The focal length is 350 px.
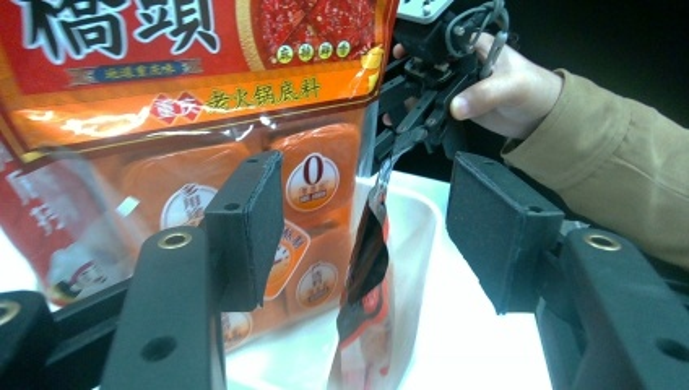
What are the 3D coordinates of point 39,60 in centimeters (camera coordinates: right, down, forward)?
(-10.8, -4.8, 12.4)

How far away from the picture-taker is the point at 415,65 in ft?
0.994

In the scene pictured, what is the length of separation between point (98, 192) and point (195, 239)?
0.359ft

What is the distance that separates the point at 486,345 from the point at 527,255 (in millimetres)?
224

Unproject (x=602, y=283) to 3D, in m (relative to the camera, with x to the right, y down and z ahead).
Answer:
(0.045, 0.016, 0.062)

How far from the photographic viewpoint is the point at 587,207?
0.362m

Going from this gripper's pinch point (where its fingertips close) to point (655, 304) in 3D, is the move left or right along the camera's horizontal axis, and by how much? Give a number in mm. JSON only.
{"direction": "right", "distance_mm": 47}

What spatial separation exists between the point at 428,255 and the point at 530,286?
5.16 inches

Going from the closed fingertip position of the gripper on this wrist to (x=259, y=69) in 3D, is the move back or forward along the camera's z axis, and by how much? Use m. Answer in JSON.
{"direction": "forward", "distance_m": 0.065}

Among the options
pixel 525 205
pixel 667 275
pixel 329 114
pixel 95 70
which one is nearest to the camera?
pixel 525 205

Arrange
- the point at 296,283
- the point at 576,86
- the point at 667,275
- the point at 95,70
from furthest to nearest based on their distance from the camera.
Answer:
the point at 667,275 > the point at 576,86 > the point at 296,283 > the point at 95,70

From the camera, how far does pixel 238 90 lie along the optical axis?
0.171m

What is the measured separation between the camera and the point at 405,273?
10.29 inches

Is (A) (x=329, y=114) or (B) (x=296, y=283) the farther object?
(B) (x=296, y=283)

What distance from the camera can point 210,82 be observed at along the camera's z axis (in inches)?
6.37

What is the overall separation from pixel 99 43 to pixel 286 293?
167 millimetres

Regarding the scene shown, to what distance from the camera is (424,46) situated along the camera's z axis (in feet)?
0.899

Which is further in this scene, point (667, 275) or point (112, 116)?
point (667, 275)

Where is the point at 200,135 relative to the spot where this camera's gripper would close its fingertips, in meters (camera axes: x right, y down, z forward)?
(-0.072, -0.024, 0.058)

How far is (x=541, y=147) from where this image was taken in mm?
334

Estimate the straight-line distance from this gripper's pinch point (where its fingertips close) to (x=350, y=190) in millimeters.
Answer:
126

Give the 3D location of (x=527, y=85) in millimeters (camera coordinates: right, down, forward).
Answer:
(156, -94, 300)

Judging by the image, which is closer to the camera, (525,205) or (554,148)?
(525,205)

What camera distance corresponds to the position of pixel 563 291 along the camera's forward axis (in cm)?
7.4

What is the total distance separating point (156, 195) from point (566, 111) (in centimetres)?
33.6

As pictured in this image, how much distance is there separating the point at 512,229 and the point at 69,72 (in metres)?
0.160

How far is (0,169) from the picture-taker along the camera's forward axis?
6.35 inches
